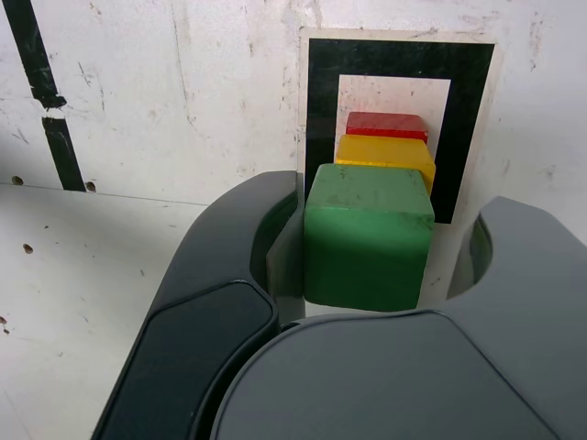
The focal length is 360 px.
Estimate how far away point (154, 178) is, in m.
0.257
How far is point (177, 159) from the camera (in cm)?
24.7
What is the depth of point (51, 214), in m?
0.289
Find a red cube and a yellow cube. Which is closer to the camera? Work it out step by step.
Red cube: at (361, 123), depth ≈ 18.7 cm
Yellow cube: at (358, 150), depth ≈ 15.3 cm
Comparison: 15.3 < 18.7
Answer: yellow cube
